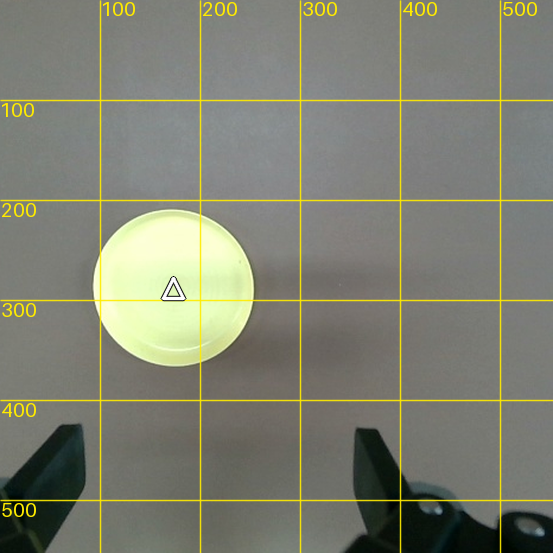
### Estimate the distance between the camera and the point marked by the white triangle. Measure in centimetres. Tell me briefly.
That's 54.7 cm.

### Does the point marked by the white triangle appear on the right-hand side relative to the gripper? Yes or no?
no

